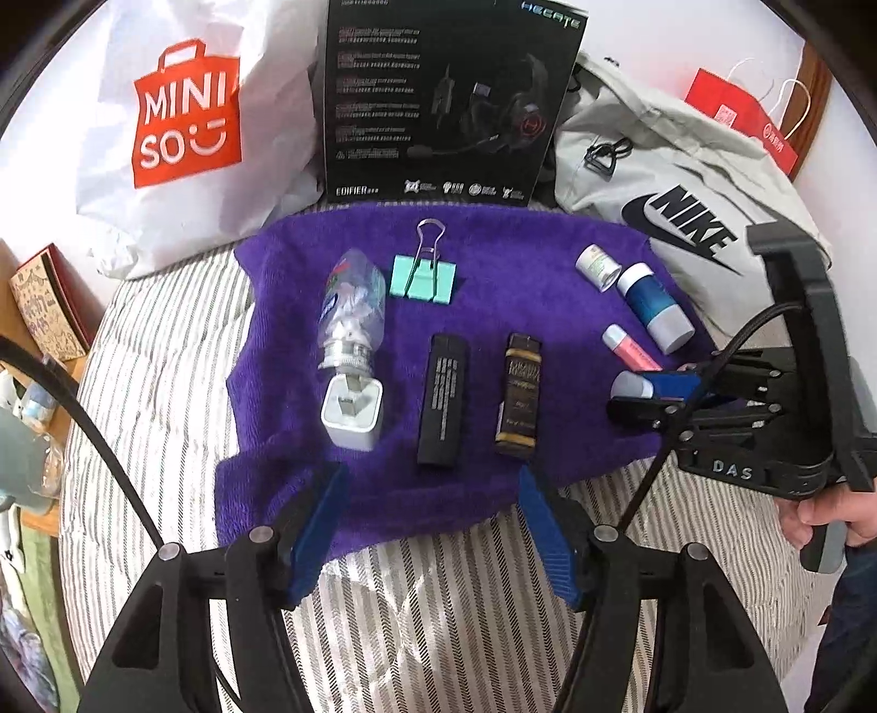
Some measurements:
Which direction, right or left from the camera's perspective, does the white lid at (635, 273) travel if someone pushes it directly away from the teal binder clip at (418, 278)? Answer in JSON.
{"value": "right"}
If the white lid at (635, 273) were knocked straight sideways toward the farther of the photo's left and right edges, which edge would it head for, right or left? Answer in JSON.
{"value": "left"}
